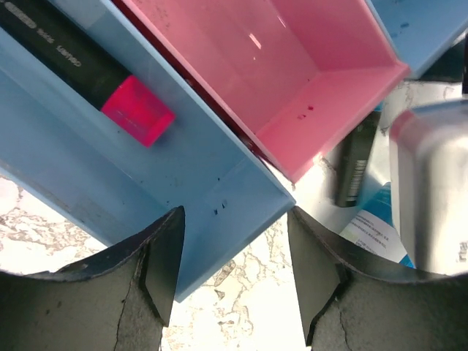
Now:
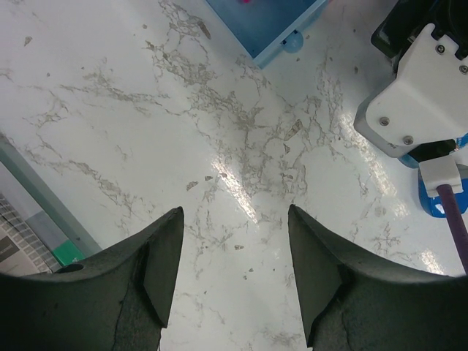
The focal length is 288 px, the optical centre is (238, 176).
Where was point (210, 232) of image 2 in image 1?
out of view
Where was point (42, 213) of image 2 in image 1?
out of view
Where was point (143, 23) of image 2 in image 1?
out of view
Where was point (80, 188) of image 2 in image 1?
out of view
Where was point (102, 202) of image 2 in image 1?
out of view
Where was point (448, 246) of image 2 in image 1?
hidden
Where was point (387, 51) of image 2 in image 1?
moved
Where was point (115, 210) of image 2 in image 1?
out of view
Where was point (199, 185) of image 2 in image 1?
out of view
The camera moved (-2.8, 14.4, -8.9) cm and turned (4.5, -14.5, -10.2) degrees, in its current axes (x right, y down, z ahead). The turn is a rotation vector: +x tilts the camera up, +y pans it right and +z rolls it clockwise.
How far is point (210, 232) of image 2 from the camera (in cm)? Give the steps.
Same point in image 1: out of view, so can't triangulate
Depth ≈ 33.7 cm
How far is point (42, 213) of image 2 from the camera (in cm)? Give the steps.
Same point in image 1: out of view, so can't triangulate
Depth ≈ 31.0 cm
